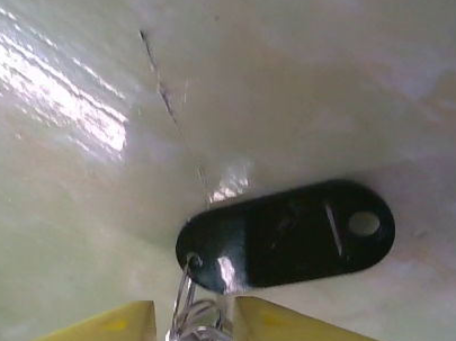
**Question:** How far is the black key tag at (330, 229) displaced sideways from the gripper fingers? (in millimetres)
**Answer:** right 29 millimetres

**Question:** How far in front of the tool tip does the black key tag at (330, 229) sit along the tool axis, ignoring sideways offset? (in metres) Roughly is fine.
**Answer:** 0.01 metres

